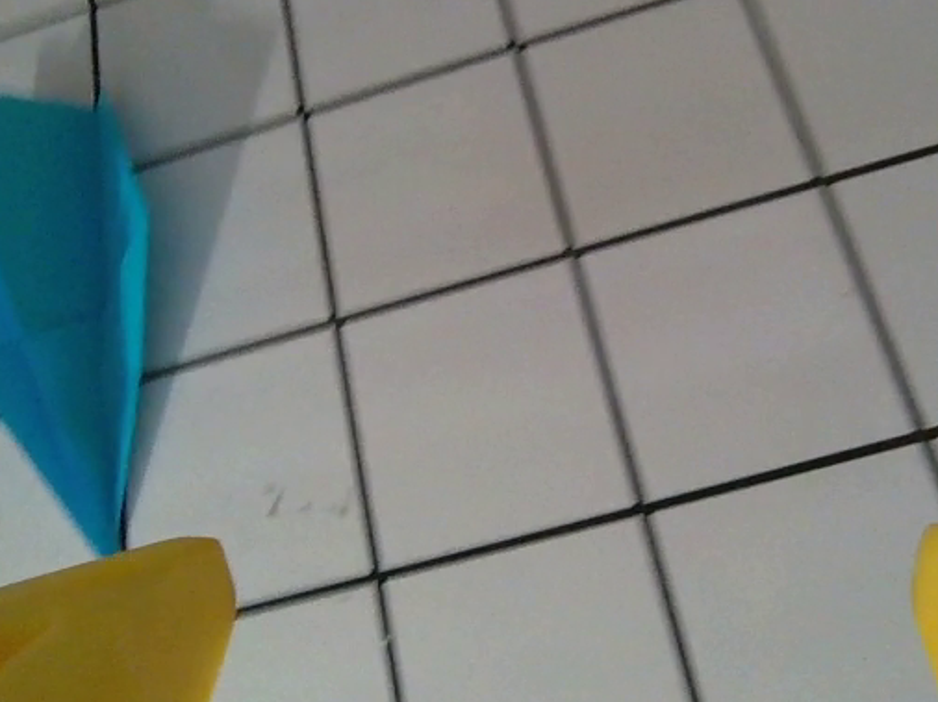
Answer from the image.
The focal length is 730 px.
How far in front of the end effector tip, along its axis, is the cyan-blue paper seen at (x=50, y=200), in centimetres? ~22.5 centimetres.
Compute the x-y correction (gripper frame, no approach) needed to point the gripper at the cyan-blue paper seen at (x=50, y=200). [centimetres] Left: 21.4 centimetres; down: 2.6 centimetres.
